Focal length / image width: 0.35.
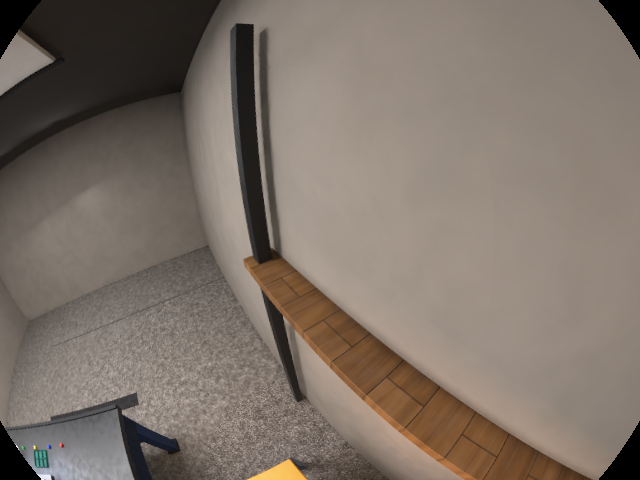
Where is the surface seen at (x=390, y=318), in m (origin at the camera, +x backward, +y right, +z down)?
(-0.473, 0.163, 0.182)

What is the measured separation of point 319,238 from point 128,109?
4.032 m

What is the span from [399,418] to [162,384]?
2.564 metres

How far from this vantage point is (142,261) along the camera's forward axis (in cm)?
329.1

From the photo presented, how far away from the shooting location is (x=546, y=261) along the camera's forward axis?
17.9cm

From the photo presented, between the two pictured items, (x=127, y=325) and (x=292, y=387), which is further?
(x=127, y=325)

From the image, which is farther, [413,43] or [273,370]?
[273,370]

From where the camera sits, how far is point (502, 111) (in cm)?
17.2

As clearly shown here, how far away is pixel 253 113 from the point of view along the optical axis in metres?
0.583

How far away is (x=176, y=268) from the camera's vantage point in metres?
3.432

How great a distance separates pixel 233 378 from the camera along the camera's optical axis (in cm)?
184.2

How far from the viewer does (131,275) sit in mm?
3176

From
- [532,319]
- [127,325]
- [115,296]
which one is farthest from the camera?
[115,296]

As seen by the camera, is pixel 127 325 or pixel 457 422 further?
pixel 127 325

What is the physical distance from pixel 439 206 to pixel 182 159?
13.390 feet

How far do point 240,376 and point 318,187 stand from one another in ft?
7.176

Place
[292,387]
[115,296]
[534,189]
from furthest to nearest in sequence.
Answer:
1. [115,296]
2. [292,387]
3. [534,189]

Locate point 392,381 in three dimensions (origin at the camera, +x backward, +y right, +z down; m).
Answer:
(-0.423, 0.168, 0.328)

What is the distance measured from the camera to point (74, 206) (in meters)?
2.049

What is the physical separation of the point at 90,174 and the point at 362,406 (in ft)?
14.976

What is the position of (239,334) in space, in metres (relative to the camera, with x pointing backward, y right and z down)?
(-2.349, -0.956, 1.122)

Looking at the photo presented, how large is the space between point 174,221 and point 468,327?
4378mm

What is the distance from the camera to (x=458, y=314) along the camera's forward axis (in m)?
0.321
